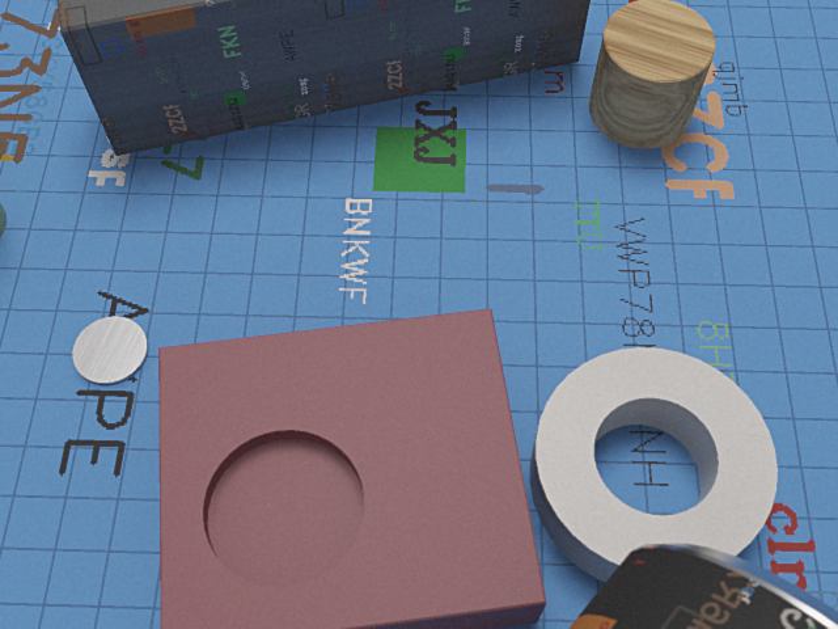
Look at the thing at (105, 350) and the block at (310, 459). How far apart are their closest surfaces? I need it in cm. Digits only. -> 1.2
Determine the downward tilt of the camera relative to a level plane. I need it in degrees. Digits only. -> 62
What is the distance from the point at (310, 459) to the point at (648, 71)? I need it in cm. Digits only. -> 15.2
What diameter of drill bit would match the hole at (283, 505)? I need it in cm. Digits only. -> 4.0
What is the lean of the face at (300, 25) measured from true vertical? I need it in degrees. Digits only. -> 0
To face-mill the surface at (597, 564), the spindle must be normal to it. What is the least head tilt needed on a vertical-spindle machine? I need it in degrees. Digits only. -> 90
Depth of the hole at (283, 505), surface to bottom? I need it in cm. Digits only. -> 0.6
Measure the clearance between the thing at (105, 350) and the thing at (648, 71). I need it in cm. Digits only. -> 15.9
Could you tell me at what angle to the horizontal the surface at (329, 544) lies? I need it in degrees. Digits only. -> 0
